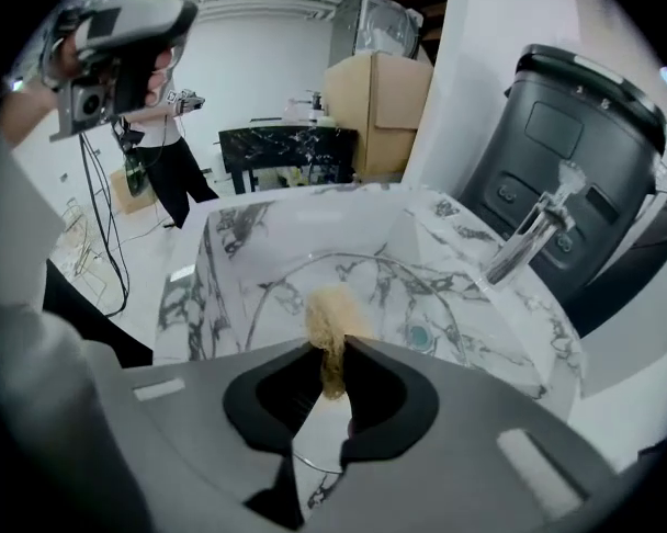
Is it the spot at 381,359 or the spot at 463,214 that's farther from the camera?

The spot at 463,214.

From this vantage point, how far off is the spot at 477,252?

234mm.

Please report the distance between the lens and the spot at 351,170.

686mm.

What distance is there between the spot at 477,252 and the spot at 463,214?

76mm.

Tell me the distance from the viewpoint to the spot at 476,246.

238mm.

